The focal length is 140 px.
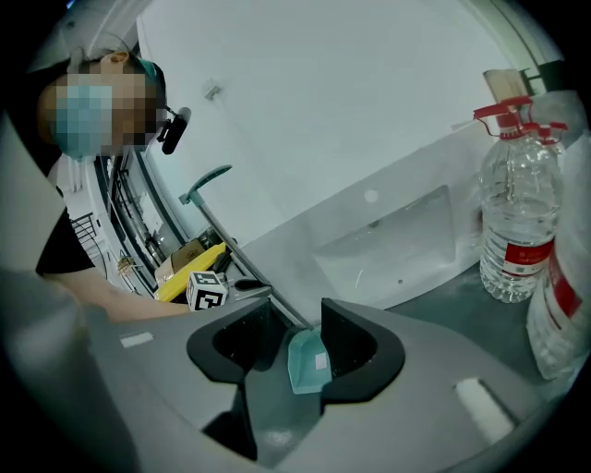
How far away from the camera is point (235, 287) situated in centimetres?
31.7

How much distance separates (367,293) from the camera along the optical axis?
45.3cm

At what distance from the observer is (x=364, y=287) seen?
446 mm

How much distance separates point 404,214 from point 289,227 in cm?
32.4

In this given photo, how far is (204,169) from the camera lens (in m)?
0.588

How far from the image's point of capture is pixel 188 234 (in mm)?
1275

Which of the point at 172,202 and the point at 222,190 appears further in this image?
the point at 172,202

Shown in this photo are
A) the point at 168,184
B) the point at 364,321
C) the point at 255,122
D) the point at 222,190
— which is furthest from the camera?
the point at 168,184

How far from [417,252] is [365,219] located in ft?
0.741

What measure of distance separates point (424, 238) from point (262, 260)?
528mm

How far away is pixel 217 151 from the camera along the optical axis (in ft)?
1.787

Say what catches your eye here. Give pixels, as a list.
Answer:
- small white sticker [321,363]

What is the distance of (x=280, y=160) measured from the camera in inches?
20.31

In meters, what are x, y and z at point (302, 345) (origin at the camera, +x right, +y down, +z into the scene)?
(0.030, 0.476, 0.491)

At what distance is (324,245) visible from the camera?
400 millimetres

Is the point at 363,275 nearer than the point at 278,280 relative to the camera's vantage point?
Yes

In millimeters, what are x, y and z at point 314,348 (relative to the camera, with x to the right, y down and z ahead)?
(79, 474, 470)

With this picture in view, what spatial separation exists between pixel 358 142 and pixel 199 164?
28.72 inches
